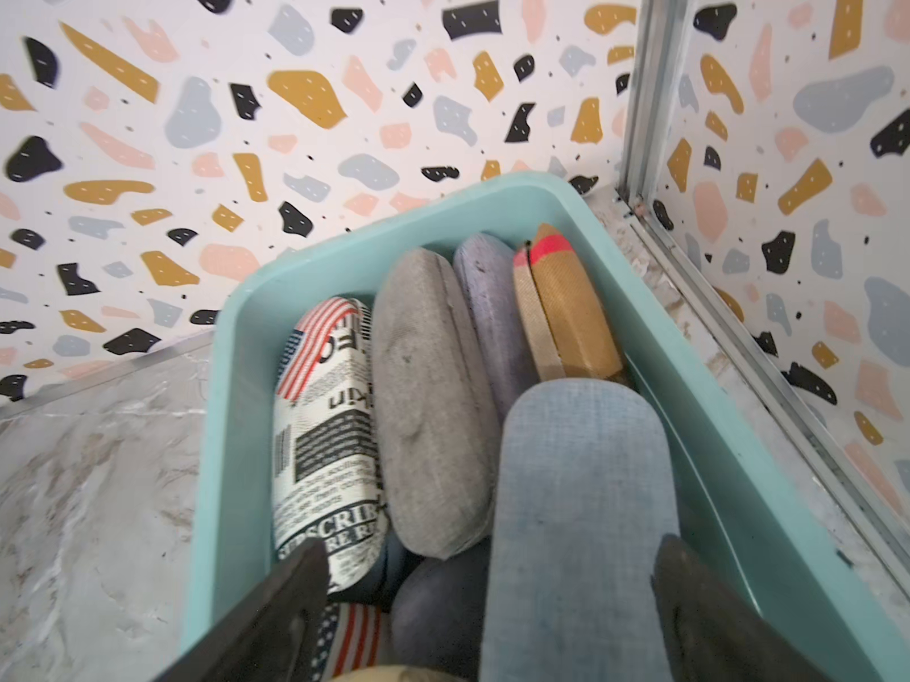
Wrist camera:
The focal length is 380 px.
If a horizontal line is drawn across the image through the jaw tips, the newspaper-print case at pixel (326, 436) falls above it.
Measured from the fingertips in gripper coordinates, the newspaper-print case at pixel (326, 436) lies 81 millimetres to the left, 34 millimetres down and 82 millimetres forward.
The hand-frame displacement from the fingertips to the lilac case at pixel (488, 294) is 4 millimetres to the left, 13 millimetres up and 140 millimetres forward.
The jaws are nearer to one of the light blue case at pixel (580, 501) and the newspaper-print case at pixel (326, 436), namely the light blue case.
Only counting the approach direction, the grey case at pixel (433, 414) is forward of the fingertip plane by 73 millimetres.
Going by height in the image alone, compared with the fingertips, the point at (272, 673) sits lower.
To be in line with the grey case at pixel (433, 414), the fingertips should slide 27 millimetres to the left.
